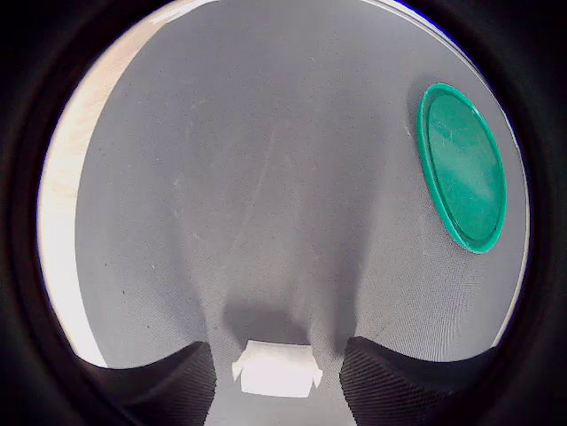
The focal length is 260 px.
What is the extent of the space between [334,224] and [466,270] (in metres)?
0.074

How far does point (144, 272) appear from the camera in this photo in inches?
3.26

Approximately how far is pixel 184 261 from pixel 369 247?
65mm

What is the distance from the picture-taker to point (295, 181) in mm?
82

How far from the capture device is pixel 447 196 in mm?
79

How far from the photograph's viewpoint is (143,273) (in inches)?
3.26

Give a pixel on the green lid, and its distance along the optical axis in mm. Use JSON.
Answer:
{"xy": [462, 165], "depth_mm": 79}

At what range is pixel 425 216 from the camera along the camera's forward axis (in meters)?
0.082

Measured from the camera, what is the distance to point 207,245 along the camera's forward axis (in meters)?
0.082

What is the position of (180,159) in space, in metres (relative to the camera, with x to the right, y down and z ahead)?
(-0.039, -0.022, 0.082)

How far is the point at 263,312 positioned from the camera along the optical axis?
8.3cm

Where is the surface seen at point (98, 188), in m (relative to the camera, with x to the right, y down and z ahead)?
(-0.093, -0.016, 0.083)

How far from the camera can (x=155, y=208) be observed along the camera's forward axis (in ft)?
0.270

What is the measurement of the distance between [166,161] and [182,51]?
0.066 meters

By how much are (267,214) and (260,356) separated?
4.7 centimetres

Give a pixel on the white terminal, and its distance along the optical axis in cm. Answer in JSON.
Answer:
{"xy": [276, 368], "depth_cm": 6.4}
